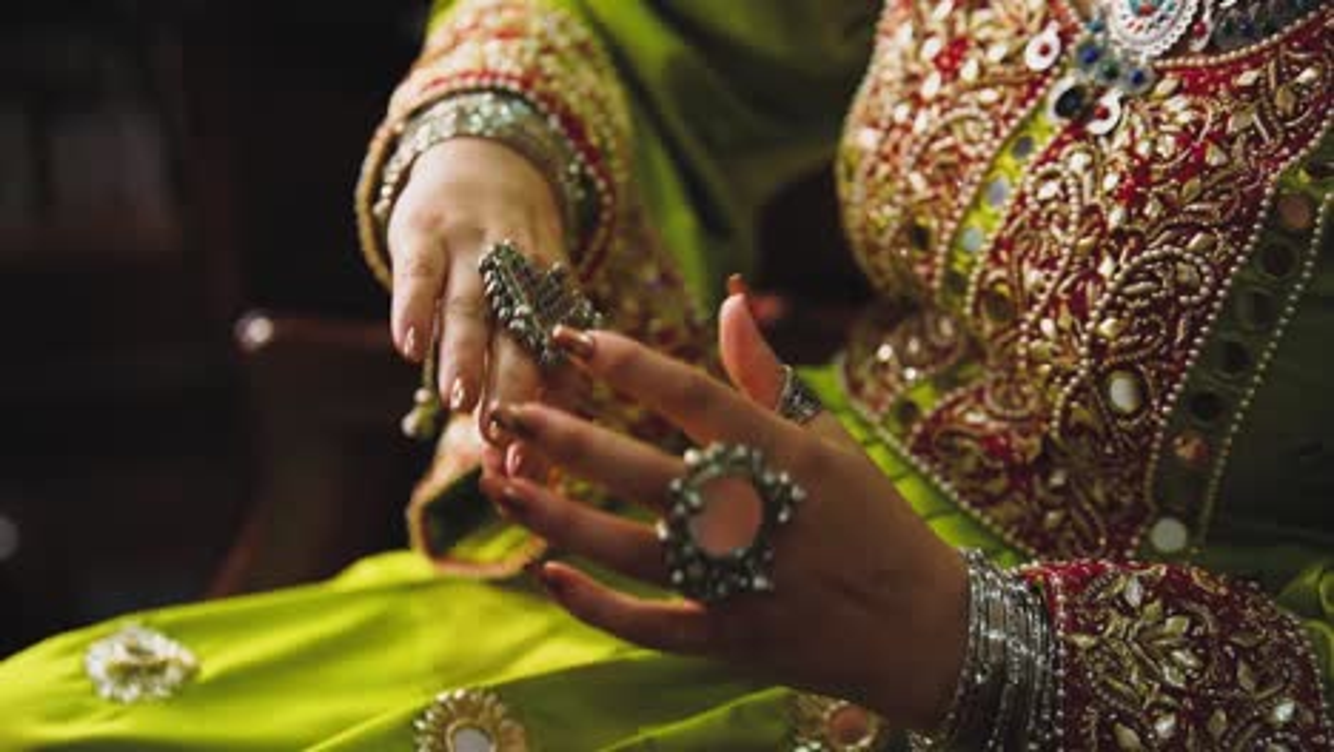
Would you mind estimating how wide the bracelet @ x=488, y=126 is, in inches? Answer in a sentence.
The width across the bracelet @ x=488, y=126 works out to 2.7 inches.
What depth would a depth sensor at the camera report for the large ornate ring @ x=691, y=511, in inches? Answer in a sentence.
Looking through the camera, the large ornate ring @ x=691, y=511 is about 28.8 inches away.
Distance from the bracelet @ x=488, y=126 to the large ornate ring @ x=691, y=511, in inches? Answer in a sentence.
Measured point to point, the large ornate ring @ x=691, y=511 and the bracelet @ x=488, y=126 are 12.4 inches apart.
How far does the large ornate ring @ x=691, y=511 extend at its longest, in inches? Answer in a sentence.
The longest visible dimension of the large ornate ring @ x=691, y=511 is 1.8 inches.
